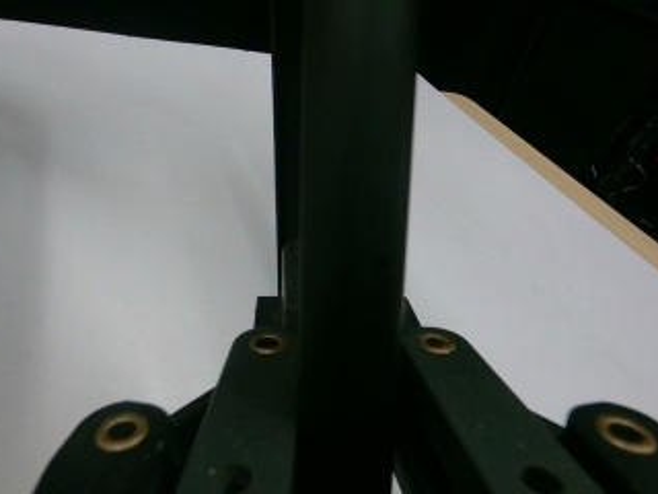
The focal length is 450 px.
Question: Give the depth of the bar at <348, 155> relative to the camera. Answer in meters.
Answer: Roughly 0.053 metres

Question: Give the depth of point <153, 112> relative to the camera. Answer in meters.
Answer: Roughly 0.344 metres

Question: Give the depth of point <97, 48> relative to the camera. Answer in meters.
Answer: Roughly 0.403 metres

Question: Give the depth of point <490, 210> relative to the camera. Answer in meters.
Answer: Roughly 0.378 metres

Question: Give the depth of point <288, 361> relative to the camera. Answer in meters.
Answer: Roughly 0.075 metres

Question: Give the depth of point <582, 153> relative to the camera. Answer in meters.
Answer: Roughly 1.461 metres

